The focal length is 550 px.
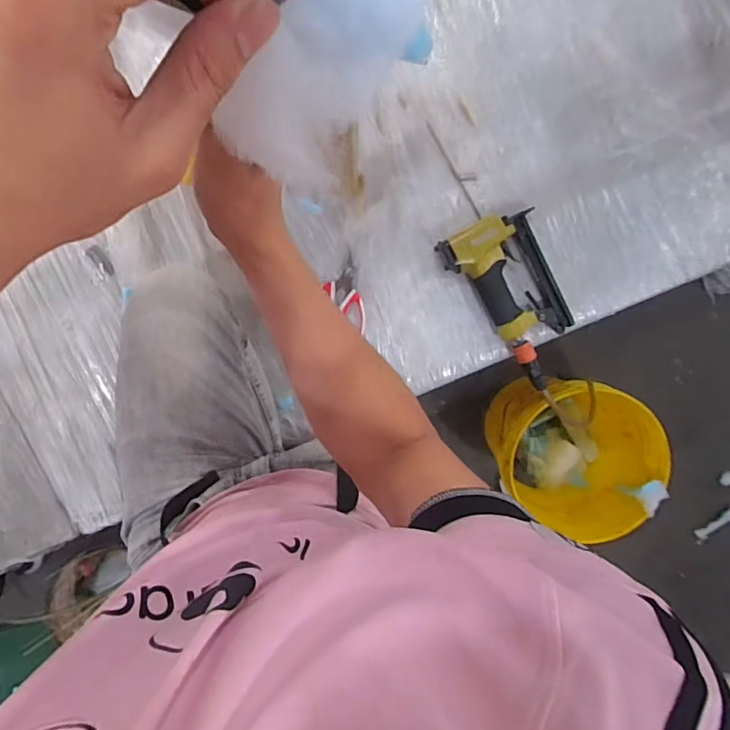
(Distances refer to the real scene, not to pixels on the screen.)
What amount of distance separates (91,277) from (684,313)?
132.2cm

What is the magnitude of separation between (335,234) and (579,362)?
872 millimetres

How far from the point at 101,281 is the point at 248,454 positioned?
35.1cm

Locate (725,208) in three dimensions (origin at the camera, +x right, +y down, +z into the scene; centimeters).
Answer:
(51.6, -22.3, 78.1)

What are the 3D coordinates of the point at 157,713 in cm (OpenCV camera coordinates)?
(-8.6, 14.5, 22.7)

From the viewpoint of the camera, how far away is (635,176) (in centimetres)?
77.2

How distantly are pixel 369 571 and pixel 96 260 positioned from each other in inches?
26.40

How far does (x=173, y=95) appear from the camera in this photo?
0.558ft

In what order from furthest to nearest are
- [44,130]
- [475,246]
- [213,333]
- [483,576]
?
[475,246] > [213,333] > [483,576] > [44,130]

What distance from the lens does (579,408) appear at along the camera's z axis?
127.9cm

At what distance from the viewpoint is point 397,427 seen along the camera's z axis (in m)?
0.410

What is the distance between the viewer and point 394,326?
31.25 inches

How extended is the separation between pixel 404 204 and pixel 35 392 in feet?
1.985

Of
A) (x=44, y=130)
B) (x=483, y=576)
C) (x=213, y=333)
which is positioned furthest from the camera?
(x=213, y=333)

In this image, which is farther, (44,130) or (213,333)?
(213,333)

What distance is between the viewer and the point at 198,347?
643 mm

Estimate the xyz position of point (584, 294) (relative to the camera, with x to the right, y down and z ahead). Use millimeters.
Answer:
(319, -102, 795)

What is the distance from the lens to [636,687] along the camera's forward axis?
21.2 centimetres

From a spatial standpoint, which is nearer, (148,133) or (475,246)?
(148,133)

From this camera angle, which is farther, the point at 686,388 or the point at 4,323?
the point at 686,388

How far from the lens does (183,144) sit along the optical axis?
0.176 metres

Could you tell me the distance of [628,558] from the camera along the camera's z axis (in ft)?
5.099

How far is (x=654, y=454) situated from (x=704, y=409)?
1.207ft
